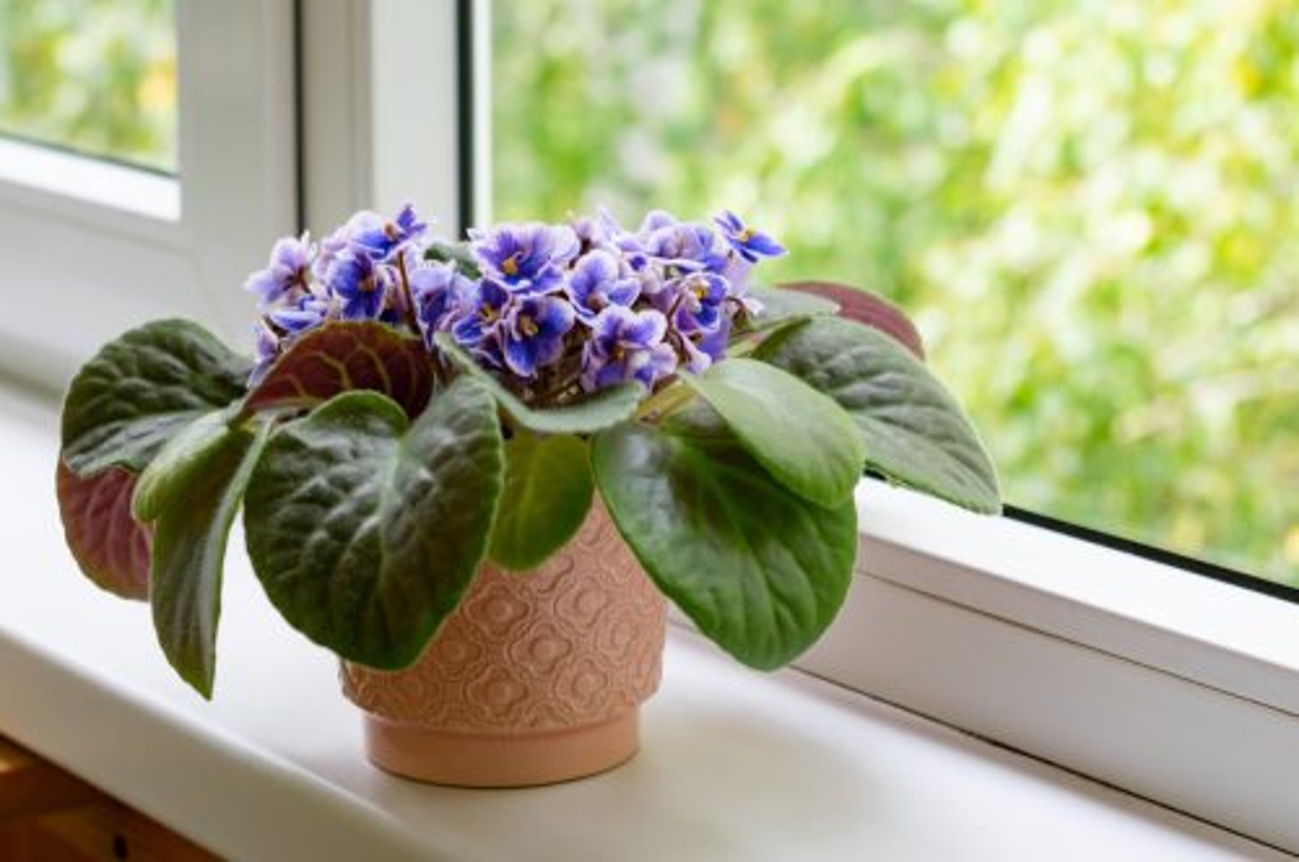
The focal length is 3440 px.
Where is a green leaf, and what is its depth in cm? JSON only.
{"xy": [375, 517], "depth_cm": 113.1}
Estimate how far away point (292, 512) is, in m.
1.145
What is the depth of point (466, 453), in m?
1.130
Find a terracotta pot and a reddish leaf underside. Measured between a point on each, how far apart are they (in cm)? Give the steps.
Terracotta pot: at (526, 673), depth ≈ 125.1 cm
Reddish leaf underside: at (346, 367), depth ≈ 121.2 cm
Difference in the image plane ≈ 12.7 cm
Depth difference = 125.1 - 121.2 = 3.9 cm
Straight-line distance = √(difference in the image plane² + depth difference²) = √(12.7² + 3.9²) = 13.3 cm
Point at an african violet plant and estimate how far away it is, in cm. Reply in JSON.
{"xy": [502, 434], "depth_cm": 119.7}
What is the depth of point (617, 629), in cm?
126.3
